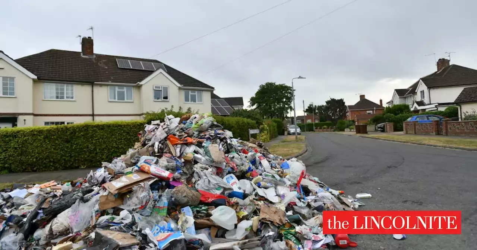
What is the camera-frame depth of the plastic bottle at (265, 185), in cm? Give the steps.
Edge pixels: (256, 183), (273, 187)
Actual size across the line of sight: about 36.3 cm
Size in the image = sqrt((273 - 256)^2 + (187 - 183)^2) = 17 px
Focal length: about 260 px
Depth = focal length * actual size / size in the image = 260 * 36.3 / 17 = 555.2 cm
